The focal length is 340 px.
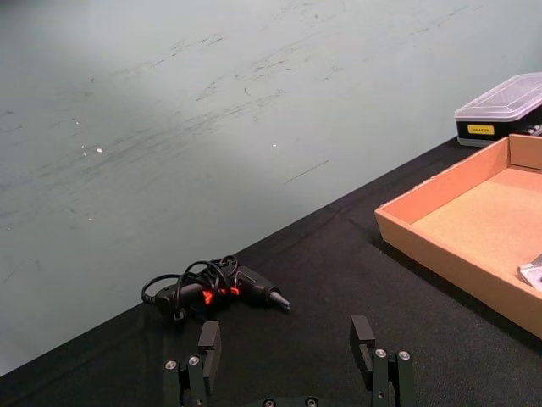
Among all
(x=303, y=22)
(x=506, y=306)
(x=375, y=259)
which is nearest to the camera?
(x=506, y=306)

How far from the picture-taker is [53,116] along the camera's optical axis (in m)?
0.59

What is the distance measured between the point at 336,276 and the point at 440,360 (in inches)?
5.21

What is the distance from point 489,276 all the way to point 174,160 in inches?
22.83

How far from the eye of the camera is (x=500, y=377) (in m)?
0.21

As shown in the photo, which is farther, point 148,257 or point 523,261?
point 148,257

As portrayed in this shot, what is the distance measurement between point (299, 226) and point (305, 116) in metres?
0.35

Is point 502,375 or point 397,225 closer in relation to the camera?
point 502,375

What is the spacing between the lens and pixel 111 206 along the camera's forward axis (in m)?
0.67

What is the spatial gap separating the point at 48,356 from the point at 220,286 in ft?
0.82

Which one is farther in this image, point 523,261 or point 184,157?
point 184,157

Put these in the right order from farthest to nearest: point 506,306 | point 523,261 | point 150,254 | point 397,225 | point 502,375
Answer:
point 150,254 → point 397,225 → point 523,261 → point 506,306 → point 502,375

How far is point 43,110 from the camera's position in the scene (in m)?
0.59

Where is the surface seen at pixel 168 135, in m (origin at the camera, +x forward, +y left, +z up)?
(0.660, 0.206, 0.125)

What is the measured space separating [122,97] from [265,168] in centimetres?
31.6

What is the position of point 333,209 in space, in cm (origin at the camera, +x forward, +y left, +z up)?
(47.2, -8.6, -1.6)

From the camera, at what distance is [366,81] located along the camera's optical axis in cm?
75.3

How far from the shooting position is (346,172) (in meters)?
0.81

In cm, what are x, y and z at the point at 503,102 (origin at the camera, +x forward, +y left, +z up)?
(46.3, -32.4, 13.5)

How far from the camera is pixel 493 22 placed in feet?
2.65

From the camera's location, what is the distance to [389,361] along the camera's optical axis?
0.14m

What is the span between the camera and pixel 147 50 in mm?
605

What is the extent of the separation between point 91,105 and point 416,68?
70.5cm
